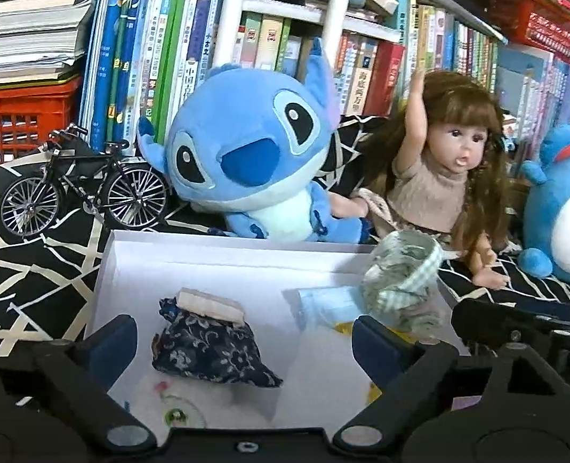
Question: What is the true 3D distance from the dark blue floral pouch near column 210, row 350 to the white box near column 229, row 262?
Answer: ~14.0 centimetres.

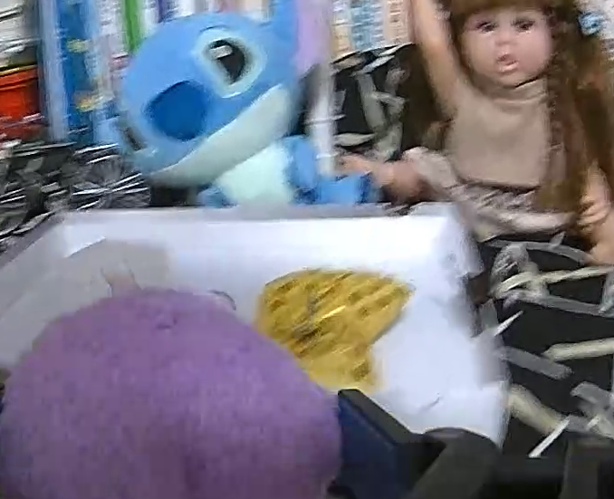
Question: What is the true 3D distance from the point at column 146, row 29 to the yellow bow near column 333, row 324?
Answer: ~38.3 centimetres.

